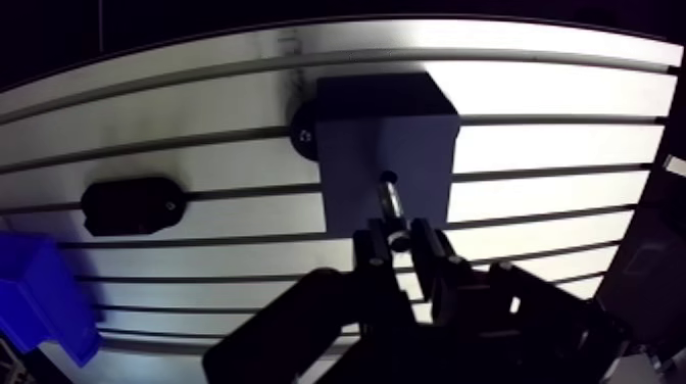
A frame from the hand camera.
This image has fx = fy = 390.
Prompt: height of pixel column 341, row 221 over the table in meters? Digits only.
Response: 0.071

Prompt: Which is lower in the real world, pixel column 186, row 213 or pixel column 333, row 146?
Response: pixel column 186, row 213

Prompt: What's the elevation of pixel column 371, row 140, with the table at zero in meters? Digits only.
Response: 0.070

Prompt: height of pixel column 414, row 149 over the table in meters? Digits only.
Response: 0.070

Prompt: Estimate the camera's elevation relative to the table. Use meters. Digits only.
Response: 0.249

